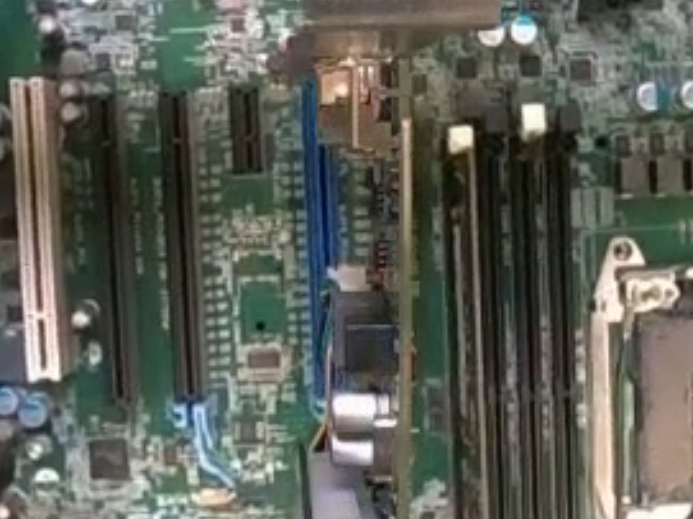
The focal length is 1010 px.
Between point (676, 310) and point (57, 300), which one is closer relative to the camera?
point (57, 300)

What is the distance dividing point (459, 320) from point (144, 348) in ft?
0.303

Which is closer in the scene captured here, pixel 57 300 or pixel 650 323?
pixel 57 300

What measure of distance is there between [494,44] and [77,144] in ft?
0.402

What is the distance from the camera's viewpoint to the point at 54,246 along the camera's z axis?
0.929 feet

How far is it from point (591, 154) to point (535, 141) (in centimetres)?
2.2

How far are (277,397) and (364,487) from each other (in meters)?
0.155

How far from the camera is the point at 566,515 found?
0.302 m

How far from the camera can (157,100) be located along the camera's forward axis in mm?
289

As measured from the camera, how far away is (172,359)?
29.3 centimetres

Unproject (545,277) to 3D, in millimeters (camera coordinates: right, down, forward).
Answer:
(58, 5, 299)

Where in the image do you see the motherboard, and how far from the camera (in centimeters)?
[226, 267], 29.4 centimeters

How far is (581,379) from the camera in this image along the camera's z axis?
11.87 inches

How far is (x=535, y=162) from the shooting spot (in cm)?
29.1

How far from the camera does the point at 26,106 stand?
10.86 inches

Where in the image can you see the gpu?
(382, 392)

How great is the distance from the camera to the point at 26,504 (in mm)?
294

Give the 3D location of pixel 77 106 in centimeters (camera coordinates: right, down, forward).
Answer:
(-7.7, -4.4, 28.3)
